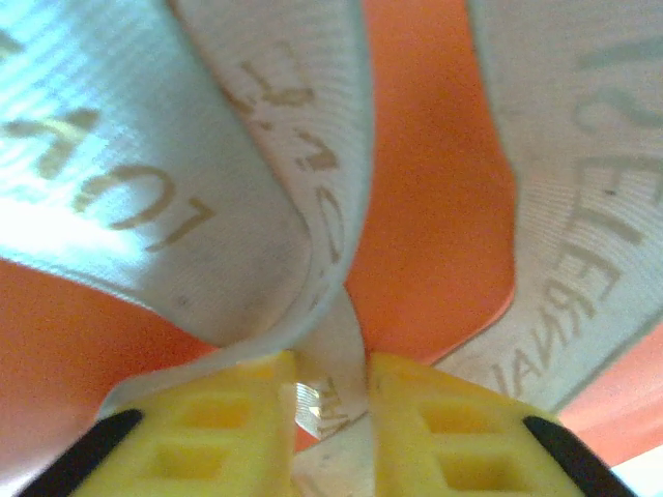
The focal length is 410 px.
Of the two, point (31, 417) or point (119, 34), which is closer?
point (119, 34)

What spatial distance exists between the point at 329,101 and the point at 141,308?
0.050 metres

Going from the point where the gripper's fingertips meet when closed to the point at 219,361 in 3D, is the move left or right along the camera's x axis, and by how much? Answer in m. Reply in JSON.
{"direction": "left", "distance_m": 0.023}

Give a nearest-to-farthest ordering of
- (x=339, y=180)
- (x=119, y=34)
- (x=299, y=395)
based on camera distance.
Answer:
(x=119, y=34) → (x=339, y=180) → (x=299, y=395)

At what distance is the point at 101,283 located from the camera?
6.9 centimetres

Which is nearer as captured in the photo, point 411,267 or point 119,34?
point 119,34

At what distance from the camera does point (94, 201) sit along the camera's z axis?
6.1cm

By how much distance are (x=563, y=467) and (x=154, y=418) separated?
59 millimetres

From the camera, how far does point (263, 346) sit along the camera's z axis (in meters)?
0.082

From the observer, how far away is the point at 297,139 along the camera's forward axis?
2.65 inches

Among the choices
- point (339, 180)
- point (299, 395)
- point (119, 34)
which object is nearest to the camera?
point (119, 34)

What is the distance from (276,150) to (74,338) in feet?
0.170

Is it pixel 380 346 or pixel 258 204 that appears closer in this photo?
pixel 258 204

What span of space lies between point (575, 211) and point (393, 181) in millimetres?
39

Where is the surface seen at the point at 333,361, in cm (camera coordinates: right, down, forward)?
(0.1, 2.6, 9.1)

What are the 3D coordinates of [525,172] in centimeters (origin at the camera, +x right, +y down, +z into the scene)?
(3.9, -1.5, 8.0)

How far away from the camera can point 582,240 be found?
0.082 meters

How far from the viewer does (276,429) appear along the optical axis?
0.066 metres

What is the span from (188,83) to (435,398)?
0.211 feet

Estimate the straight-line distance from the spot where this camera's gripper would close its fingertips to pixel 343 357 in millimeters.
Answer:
7

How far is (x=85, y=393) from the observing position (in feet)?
0.282

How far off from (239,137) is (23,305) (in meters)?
0.047

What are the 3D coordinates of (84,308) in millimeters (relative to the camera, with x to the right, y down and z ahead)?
(-44, 11, 71)

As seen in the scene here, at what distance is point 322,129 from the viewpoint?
0.066 meters

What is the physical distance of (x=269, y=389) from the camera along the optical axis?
72 mm

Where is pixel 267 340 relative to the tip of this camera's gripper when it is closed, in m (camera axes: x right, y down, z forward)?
(-0.014, -0.010, -0.012)
